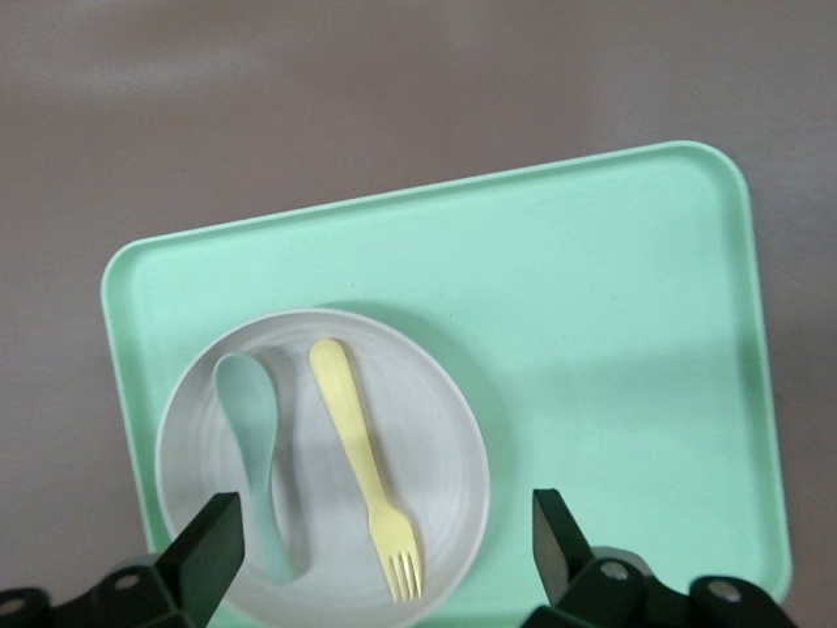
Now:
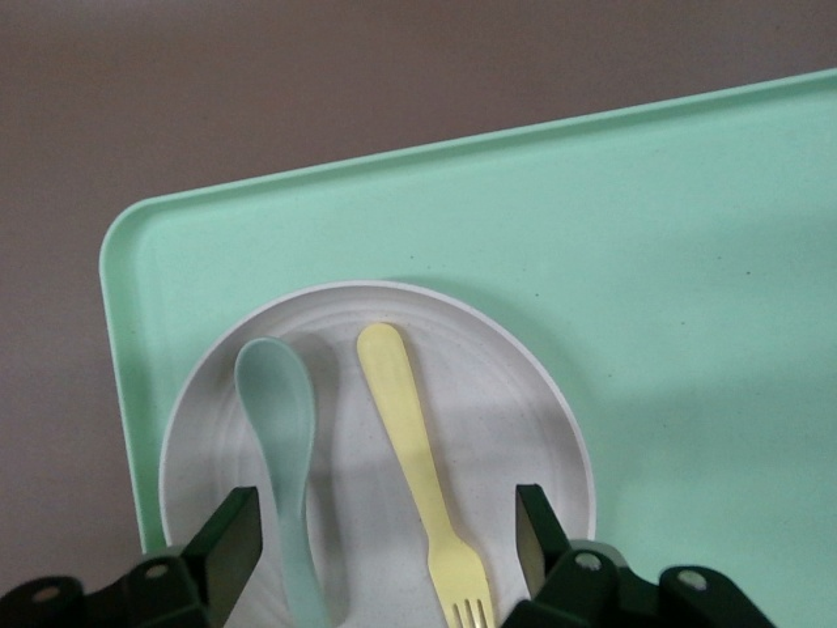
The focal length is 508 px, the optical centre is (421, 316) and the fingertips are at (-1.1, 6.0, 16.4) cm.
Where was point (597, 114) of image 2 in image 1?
[496, 173]
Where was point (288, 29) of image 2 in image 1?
[248, 99]
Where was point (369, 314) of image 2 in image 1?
[318, 332]
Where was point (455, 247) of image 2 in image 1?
[386, 278]
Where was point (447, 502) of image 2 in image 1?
[381, 477]
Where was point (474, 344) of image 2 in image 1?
[400, 355]
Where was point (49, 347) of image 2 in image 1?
[61, 358]
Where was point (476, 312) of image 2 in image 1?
[397, 333]
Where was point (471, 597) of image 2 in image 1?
[403, 552]
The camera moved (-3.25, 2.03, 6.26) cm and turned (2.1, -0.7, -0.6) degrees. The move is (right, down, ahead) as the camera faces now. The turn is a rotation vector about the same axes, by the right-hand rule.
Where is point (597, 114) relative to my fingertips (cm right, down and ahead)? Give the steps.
Same point in image 1: (496, 173)
Lens distortion: small
Corrected for the turn = (496, 173) rotated by (-2.1, 0.7, 0.6) degrees = (503, 193)
Shift in x = 503 - 597 = -94 px
Pixels from centre = 503 - 421 = 82 px
Depth = (focal length * move right - pixels from centre * move ahead) / shift = (508 * (-3.25) - 82 * 6.26) / (-94) = (-1651 - 513.32) / (-94) = -2164.32 / (-94) = 23.0 cm
Right of the camera = (x - centre x) * depth / focal length = (597 - 421) * 23.0 / 508 = 8.0 cm
Down from the camera = (y - centre y) * depth / focal length = (114 - 316) * 23.0 / 508 = -9.1 cm
From the fingertips = (right, down, depth) - fingertips = (8.0, -9.1, 23.0) - (-1.1, 6.0, 16.4) = (9.1, -15.1, 6.6) cm
Between the fingers? no
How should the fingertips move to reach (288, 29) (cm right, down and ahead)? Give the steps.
Same point in image 1: (248, 99)
Lens distortion: small
Corrected for the turn = (248, 99) rotated by (-2.1, 0.7, 0.6) degrees = (260, 120)
Shift in y = 120 - 29 = 91 px
Pixels from centre = 120 - 316 = -196 px
Depth = (focal length * move down - pixels from centre * move ahead) / shift = (508 * 2.03 - (-196) * 6.26) / 91 = (1031.24 - (-1226.96)) / 91 = 2258.2 / 91 = 24.8 cm
Right of the camera ~ -6.6 cm
Down from the camera ~ -14.2 cm
From the fingertips = (right, down, depth) - fingertips = (-6.6, -14.2, 24.8) - (-1.1, 6.0, 16.4) = (-5.5, -20.2, 8.4) cm
Between the fingers? no
